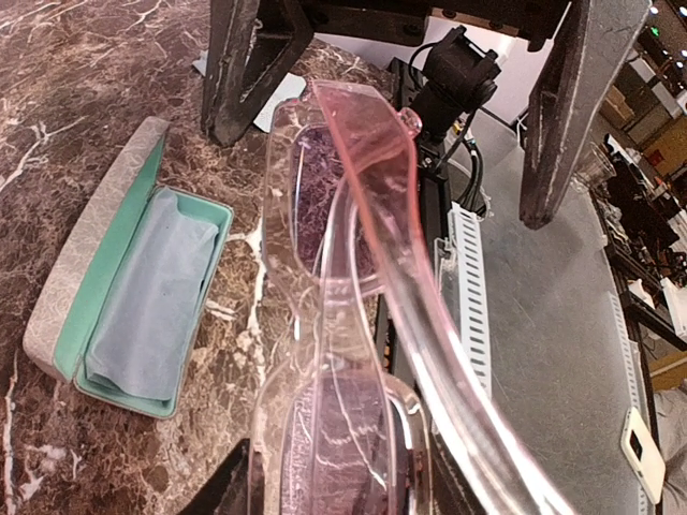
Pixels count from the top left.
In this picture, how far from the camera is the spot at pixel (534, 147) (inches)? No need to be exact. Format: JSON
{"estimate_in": 4}

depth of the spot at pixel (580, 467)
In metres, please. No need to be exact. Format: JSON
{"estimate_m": 0.30}

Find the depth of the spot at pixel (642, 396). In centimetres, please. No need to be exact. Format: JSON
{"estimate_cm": 43}

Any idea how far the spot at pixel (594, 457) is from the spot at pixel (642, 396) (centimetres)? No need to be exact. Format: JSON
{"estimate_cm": 23}

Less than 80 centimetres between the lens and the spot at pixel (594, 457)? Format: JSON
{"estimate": true}

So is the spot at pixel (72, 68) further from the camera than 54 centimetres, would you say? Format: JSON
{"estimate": false}

